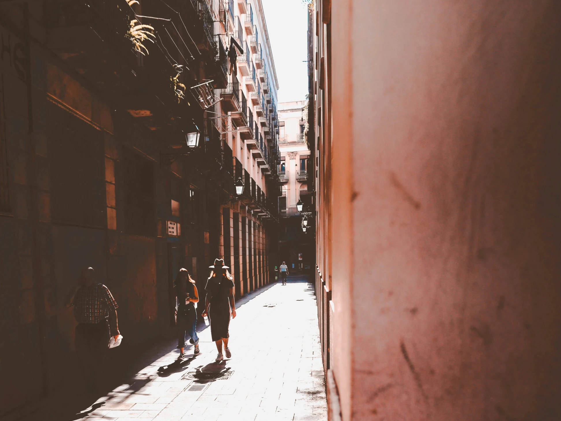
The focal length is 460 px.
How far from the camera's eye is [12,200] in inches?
241

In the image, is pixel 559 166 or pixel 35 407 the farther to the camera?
pixel 35 407

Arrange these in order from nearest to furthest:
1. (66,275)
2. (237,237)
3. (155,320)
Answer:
(66,275) < (155,320) < (237,237)

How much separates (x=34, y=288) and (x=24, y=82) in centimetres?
291

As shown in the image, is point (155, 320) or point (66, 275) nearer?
point (66, 275)

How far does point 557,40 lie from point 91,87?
28.4 feet

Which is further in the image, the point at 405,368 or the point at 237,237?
the point at 237,237

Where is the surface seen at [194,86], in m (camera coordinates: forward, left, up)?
(12.15, 2.26, 3.26)

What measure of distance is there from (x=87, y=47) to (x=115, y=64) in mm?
1088

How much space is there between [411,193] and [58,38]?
7.09 metres

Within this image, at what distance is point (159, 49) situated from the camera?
11.0m

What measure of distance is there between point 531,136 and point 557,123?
0.09 m

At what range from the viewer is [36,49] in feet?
22.3

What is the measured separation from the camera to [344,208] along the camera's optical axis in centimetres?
194

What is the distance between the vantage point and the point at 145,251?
36.2ft

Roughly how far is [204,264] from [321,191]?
9.72 metres

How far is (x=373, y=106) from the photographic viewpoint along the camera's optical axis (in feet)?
5.55

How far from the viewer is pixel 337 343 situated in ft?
8.90

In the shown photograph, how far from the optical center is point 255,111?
32084 millimetres

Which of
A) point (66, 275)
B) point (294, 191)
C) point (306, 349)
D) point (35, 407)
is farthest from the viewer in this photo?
point (294, 191)

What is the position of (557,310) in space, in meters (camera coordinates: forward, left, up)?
(1.55, -0.92, -0.33)

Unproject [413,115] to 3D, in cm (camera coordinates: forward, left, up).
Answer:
(166, -47, 34)

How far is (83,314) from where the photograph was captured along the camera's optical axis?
6385 millimetres
